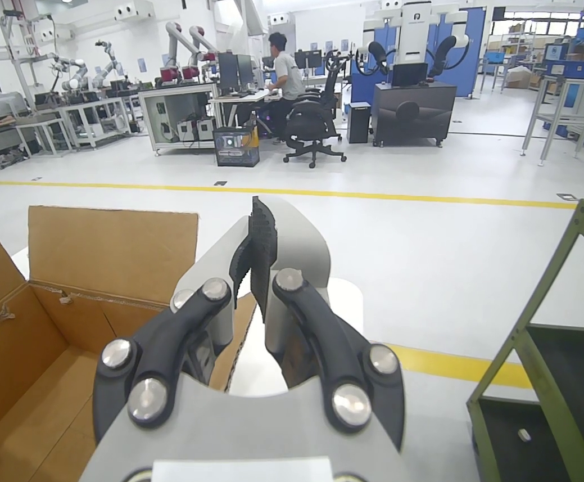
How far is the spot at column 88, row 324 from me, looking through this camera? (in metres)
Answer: 0.38 m.
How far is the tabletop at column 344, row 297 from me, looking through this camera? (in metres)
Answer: 0.56 m.
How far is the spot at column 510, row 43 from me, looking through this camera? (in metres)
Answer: 5.38 m.
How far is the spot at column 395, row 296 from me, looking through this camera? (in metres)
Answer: 1.38 m.
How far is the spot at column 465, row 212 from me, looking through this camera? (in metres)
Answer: 2.00 m.
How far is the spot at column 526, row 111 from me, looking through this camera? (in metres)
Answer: 4.33 m.
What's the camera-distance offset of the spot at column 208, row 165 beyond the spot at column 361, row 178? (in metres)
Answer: 0.48 m.
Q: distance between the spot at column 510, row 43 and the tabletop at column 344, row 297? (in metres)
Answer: 7.84 m.
